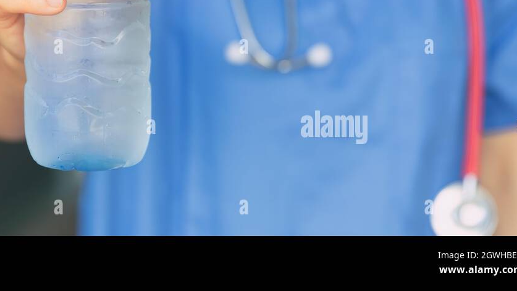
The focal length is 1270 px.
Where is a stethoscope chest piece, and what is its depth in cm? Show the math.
Location: (464, 210)
Edge pixels: (433, 210), (496, 211)
Span in pixels = √((496 − 433)² + (211 − 210)²) = 63 px
True span ≈ 4.2 cm
Depth = focal length × true span ÷ span in pixels = 1270 × 4.2 ÷ 63 = 84.7 cm
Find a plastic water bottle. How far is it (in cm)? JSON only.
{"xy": [110, 2], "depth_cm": 72.2}
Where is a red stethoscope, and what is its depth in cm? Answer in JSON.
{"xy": [452, 198], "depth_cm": 83.8}
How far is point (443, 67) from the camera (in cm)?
86.5
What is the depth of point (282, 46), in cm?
86.1
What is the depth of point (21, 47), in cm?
73.1
